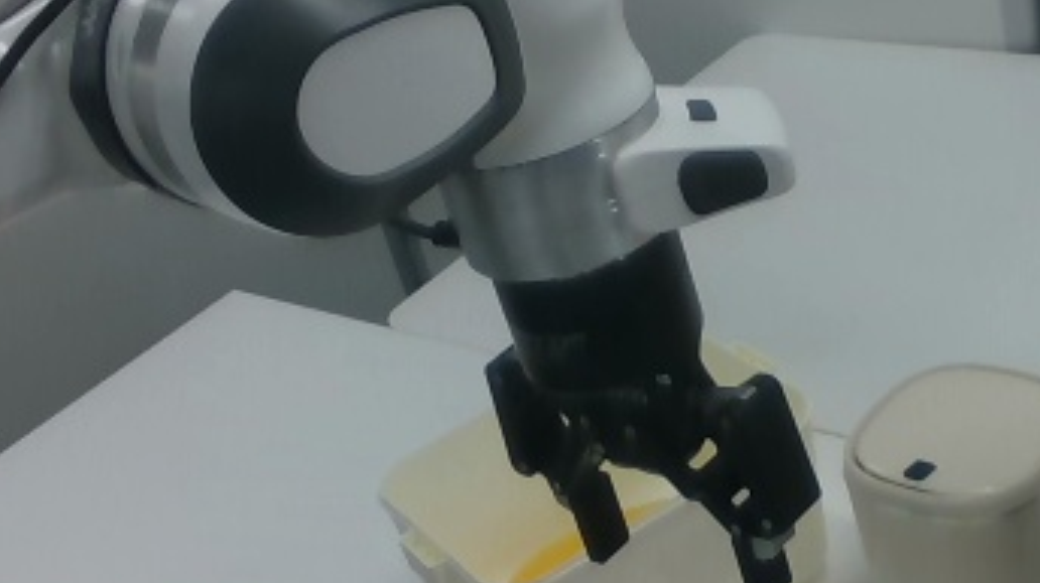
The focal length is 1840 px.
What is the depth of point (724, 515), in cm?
72.5
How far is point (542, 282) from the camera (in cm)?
69.7
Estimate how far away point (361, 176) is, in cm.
57.7
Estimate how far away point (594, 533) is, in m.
0.800
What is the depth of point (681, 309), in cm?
70.0
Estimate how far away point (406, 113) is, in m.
0.579
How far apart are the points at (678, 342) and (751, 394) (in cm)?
3.4
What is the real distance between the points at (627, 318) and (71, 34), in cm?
21.7
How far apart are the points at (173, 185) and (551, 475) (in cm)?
23.3
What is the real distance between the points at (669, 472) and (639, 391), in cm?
3.5
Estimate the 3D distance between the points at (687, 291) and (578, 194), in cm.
7.5
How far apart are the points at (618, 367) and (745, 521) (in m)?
0.083
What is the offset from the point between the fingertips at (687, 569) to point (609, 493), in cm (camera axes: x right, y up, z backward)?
-3.5, 3.1, -1.9
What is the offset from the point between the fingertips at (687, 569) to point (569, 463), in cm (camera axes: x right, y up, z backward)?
-4.9, 4.6, 2.2
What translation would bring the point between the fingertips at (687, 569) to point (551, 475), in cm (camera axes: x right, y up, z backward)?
-5.8, 4.0, -0.1
